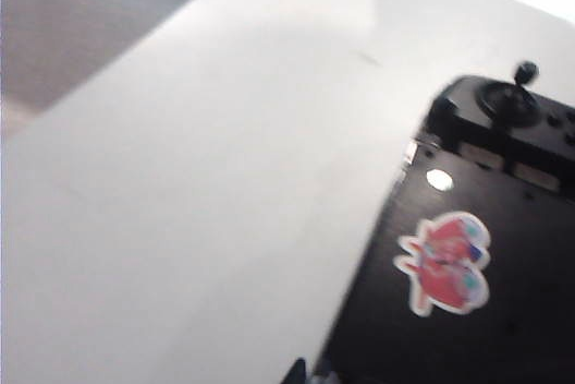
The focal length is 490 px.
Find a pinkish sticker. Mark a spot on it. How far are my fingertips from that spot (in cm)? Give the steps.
Where the fingertips would meet: at (309, 378), depth: about 9.5 cm
Pinkish sticker: at (447, 260), depth: about 17.7 cm
Forward = object depth - fingertip depth = 17.7 - 9.5 = 8.2 cm
Right of the fingertips: about 4.1 cm
Down from the fingertips: about -0.9 cm
Straight-line distance = sqrt(forward^2 + right^2 + down^2) = sqrt(8.2^2 + 4.1^2 + (-0.9)^2) = 9.2 cm
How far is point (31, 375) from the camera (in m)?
0.149
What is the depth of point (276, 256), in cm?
19.6
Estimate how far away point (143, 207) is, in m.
0.197
